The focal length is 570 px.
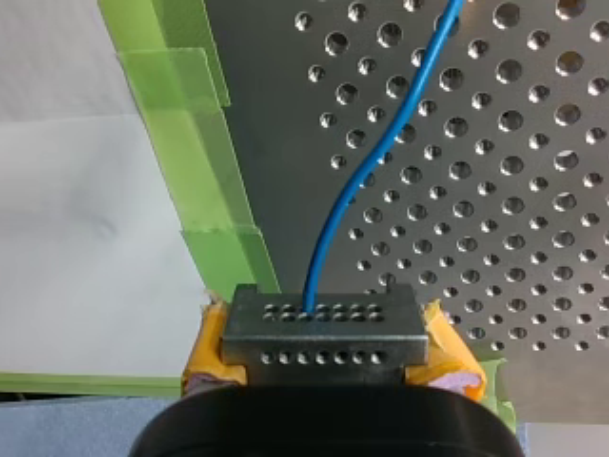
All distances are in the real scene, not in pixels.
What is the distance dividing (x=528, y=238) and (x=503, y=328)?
6.0 centimetres

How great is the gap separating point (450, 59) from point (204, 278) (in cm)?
17.7

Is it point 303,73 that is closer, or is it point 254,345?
point 254,345

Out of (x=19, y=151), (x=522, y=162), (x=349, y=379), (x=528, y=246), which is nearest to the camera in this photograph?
(x=349, y=379)

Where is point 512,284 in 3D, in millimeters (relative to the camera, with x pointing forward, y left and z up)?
(274, -100, -27)

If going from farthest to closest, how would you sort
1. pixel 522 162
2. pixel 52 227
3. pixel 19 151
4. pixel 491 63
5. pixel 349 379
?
pixel 52 227
pixel 19 151
pixel 522 162
pixel 491 63
pixel 349 379

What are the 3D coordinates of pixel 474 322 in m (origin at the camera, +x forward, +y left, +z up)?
(0.295, -0.088, -0.049)

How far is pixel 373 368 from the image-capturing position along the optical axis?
0.349ft

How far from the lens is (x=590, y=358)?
29.4 centimetres

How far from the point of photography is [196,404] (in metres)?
0.09

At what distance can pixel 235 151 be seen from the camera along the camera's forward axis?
0.26m

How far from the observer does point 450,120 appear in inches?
9.03

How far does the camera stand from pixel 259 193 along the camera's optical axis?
0.27m

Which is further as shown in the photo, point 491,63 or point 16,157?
point 16,157

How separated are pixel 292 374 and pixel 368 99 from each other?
0.15 m

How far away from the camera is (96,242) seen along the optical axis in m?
0.32

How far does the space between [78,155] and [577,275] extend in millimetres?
244

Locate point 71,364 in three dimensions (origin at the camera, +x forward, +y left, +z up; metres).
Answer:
(0.415, 0.168, -0.098)

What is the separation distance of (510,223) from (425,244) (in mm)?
40

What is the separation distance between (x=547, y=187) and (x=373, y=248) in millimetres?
84

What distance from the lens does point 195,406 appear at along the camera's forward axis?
86 mm

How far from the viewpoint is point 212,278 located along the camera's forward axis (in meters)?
0.32

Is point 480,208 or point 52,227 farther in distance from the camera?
point 52,227
